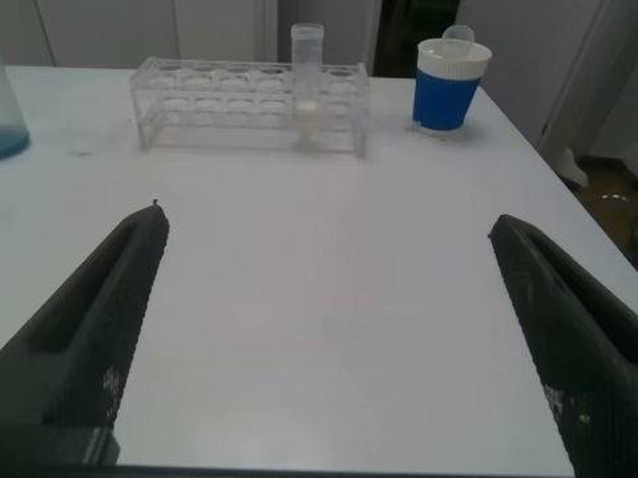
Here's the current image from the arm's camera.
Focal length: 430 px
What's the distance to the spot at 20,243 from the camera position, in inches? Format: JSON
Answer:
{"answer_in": 12.9}
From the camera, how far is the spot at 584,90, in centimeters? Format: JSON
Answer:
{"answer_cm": 155.1}
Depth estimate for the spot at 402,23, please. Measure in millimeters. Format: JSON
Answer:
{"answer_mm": 2835}
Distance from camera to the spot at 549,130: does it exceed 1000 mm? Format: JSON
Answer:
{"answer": true}
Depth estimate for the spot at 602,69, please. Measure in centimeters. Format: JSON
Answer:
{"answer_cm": 154.1}
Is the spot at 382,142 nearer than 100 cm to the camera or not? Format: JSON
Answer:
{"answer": true}
